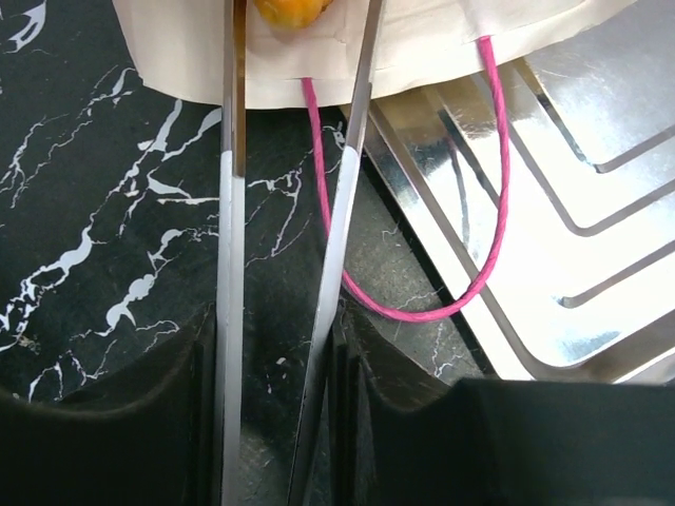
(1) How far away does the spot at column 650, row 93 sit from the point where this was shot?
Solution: 9 inches
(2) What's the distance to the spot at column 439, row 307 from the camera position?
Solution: 8 inches
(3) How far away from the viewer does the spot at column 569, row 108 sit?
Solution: 9 inches
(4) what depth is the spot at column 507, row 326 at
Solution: 8 inches
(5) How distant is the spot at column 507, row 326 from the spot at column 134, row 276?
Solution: 7 inches
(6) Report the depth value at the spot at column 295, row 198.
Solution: 8 inches
